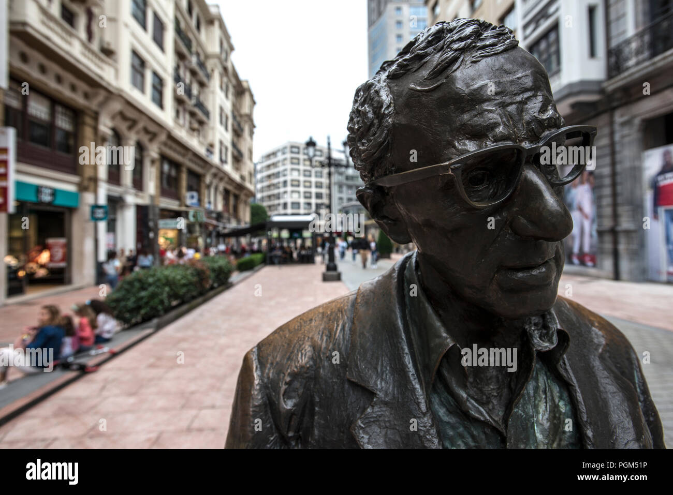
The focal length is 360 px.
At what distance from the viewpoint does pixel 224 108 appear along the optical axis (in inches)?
1352

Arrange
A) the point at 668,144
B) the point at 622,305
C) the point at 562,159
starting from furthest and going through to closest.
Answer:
the point at 668,144 → the point at 622,305 → the point at 562,159

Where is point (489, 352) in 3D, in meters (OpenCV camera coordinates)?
(0.41, 0.28, 0.95)

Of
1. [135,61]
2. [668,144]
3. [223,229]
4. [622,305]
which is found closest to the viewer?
[622,305]

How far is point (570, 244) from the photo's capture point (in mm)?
15438

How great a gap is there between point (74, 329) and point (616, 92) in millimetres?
16920

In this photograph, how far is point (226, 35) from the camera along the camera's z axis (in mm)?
34750

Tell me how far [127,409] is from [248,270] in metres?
16.7

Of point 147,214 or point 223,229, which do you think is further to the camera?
point 223,229

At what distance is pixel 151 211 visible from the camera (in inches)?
783

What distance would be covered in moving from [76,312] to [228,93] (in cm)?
3515

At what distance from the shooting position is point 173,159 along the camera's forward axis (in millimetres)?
23812

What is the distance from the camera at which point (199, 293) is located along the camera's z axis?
10.4 meters

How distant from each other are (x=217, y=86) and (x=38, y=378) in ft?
104

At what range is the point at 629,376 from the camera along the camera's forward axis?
1108 millimetres

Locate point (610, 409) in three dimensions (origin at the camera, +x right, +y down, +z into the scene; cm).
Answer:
(74, 44, 97)

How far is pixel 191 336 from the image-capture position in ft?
22.6

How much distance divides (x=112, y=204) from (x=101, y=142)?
9.24 feet

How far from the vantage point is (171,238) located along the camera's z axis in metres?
22.6

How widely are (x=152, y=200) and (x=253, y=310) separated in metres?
14.2

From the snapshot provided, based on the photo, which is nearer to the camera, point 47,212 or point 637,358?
point 637,358

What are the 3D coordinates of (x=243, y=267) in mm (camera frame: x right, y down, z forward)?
(-5183, 1091, 19797)

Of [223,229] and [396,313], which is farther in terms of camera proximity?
[223,229]
